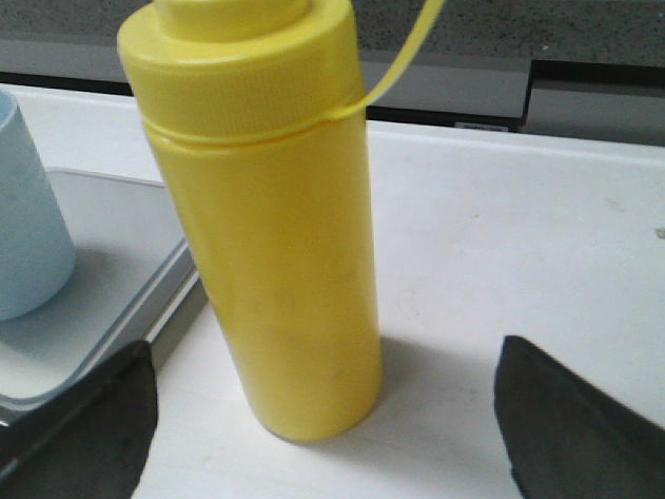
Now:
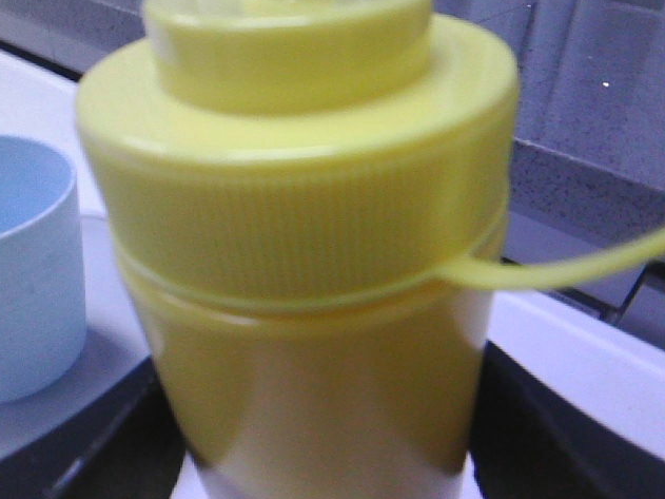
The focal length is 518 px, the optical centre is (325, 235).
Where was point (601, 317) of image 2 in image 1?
[510, 130]
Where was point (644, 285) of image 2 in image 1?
[533, 90]
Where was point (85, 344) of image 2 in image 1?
[77, 260]
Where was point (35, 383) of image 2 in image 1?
[45, 291]
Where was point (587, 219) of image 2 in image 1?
[469, 47]
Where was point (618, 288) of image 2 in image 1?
[514, 100]
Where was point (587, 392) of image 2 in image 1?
[504, 186]
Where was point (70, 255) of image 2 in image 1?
[34, 172]
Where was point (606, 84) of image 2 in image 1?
out of view
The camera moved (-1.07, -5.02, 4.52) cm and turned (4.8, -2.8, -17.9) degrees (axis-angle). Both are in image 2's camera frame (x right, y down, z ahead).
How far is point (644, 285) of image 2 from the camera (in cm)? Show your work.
In image 1: (533, 90)
Lens distortion: small
Corrected for the turn = (533, 90) rotated by (-4.8, 2.8, 17.9) degrees = (588, 207)
Parallax in y = 207 - 285 = -78 px
Pixels from centre = 207 - 235 = -28 px
Depth = (focal length × move down - pixels from centre × move ahead) / parallax = (518 × (-5.02) - (-28) × 4.52) / (-78) = (-2600.36 - (-126.56)) / (-78) = -2473.8 / (-78) = 31.7 cm
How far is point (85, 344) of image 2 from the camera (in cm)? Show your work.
In image 1: (77, 260)
Lens distortion: small
Corrected for the turn = (77, 260) rotated by (-4.8, 2.8, 17.9) degrees = (104, 230)
Parallax in y = 230 - 344 = -114 px
Pixels from centre = 230 - 235 = -5 px
Depth = (focal length × move down - pixels from centre × move ahead) / parallax = (518 × (-5.02) - (-5) × 4.52) / (-114) = (-2600.36 - (-22.6)) / (-114) = -2577.76 / (-114) = 22.6 cm
